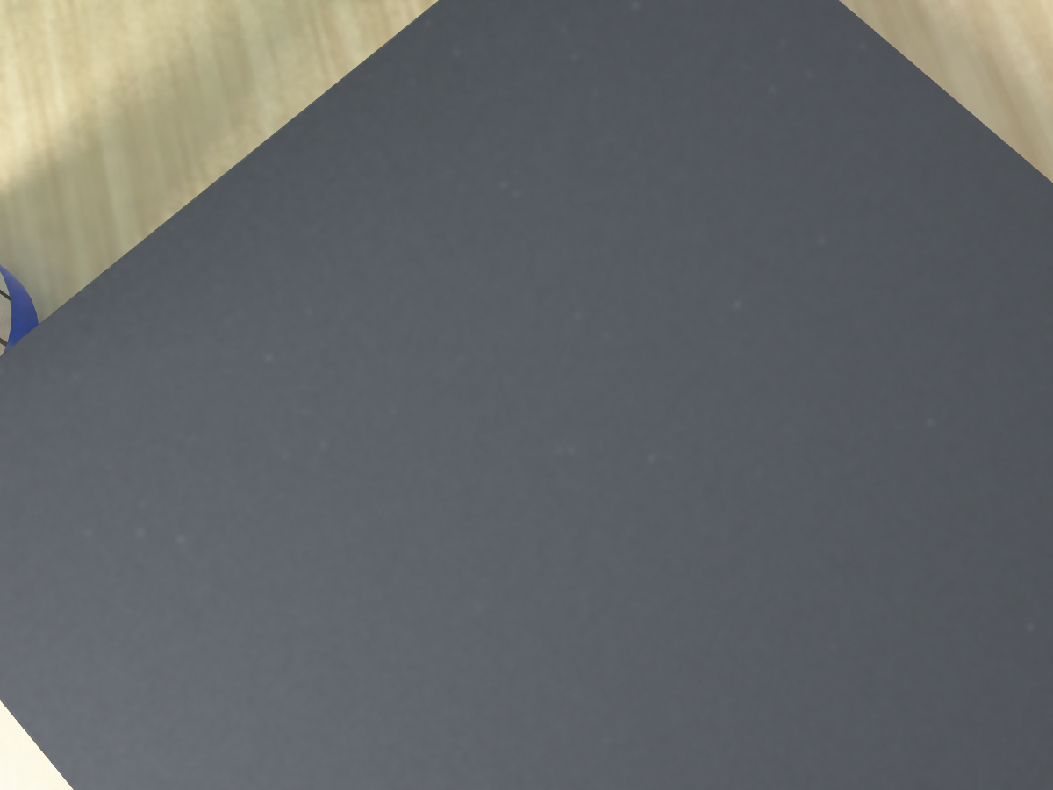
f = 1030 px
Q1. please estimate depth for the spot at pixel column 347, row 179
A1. About 20.5 cm.

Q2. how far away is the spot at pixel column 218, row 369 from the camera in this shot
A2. About 19.4 cm.

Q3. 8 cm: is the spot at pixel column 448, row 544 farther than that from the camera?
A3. Yes.

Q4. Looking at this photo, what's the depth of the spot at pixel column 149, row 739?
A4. About 17.7 cm.

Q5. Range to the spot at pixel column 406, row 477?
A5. About 19.0 cm.

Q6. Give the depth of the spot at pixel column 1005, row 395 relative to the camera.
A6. About 19.7 cm.

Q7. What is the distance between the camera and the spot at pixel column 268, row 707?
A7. About 17.9 cm.

